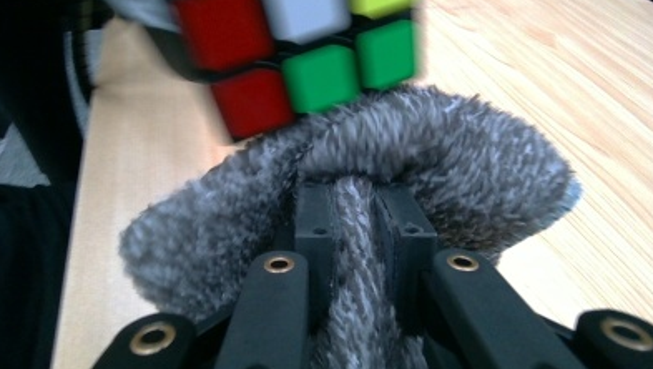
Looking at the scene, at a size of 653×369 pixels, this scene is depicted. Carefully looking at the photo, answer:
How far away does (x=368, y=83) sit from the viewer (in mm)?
92

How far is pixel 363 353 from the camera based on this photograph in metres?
0.07

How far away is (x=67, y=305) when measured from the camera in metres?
0.18

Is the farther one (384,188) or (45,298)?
(45,298)

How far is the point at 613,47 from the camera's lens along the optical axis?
14.03 inches

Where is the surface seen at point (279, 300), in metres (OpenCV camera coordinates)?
(-0.008, 0.019, 0.060)

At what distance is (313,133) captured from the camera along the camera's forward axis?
0.10 meters

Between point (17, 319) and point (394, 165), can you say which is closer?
point (394, 165)

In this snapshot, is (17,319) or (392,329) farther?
(17,319)

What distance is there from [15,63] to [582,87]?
507 mm

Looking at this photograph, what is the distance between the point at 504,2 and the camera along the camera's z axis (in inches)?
15.98

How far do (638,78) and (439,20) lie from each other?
0.18m

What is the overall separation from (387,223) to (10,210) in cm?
29.5

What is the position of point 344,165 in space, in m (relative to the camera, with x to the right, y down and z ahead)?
(0.005, -0.005, 0.094)

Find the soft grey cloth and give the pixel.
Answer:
[434, 158]

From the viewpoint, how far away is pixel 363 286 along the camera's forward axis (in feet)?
0.26

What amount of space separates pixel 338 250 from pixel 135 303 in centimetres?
14.5

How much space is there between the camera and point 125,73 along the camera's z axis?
292 mm
